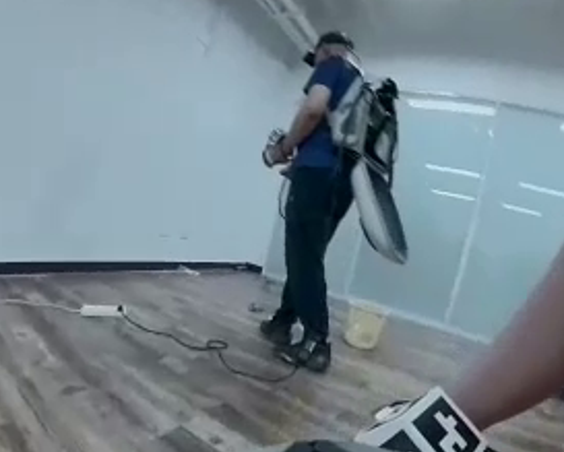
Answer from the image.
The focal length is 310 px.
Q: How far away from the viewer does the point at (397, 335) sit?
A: Approximately 205.6 cm.
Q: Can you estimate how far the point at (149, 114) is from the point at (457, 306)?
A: Close to 304.8 cm.
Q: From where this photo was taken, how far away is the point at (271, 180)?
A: Approximately 366.7 cm.
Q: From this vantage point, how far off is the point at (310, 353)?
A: Depth: 132.1 cm.
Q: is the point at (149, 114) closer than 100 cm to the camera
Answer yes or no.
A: no
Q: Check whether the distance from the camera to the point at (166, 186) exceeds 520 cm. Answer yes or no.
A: no
